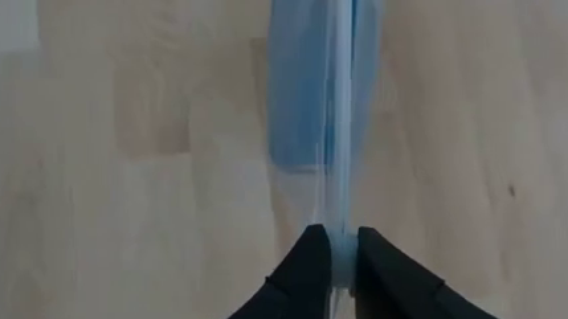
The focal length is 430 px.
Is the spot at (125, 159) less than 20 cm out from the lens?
No.

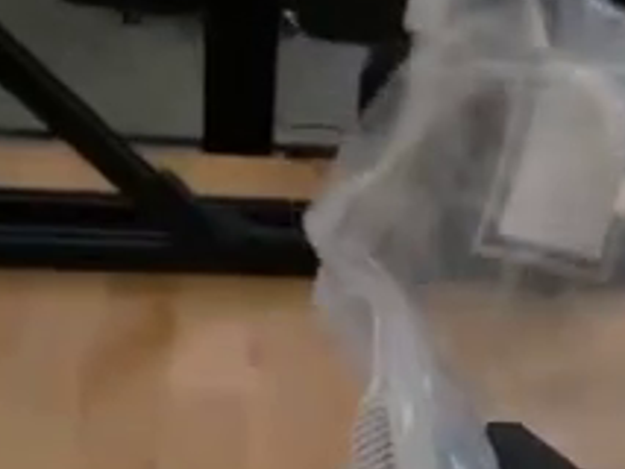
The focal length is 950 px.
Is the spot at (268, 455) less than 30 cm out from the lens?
No.

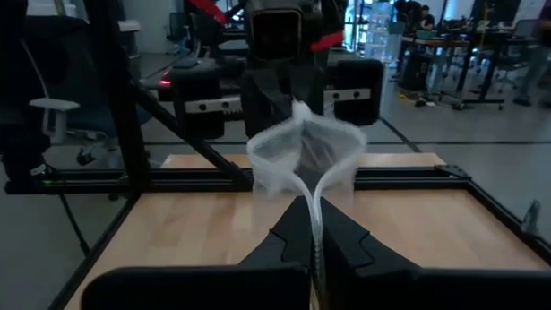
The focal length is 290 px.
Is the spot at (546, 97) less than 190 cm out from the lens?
No.

